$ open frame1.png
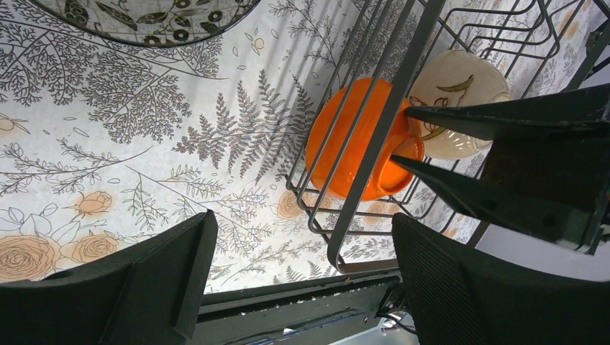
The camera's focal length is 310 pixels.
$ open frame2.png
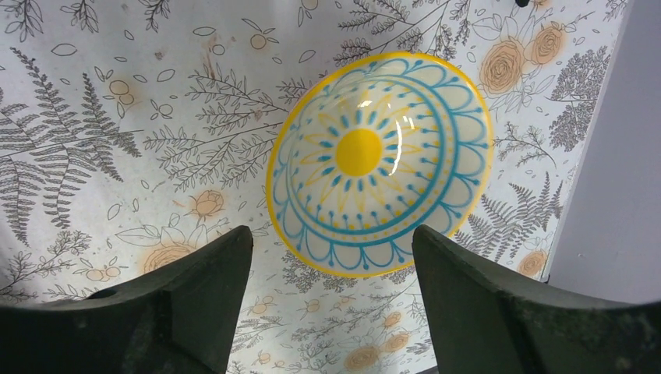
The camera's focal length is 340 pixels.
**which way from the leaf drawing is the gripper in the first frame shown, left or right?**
right

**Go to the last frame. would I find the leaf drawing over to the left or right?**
right

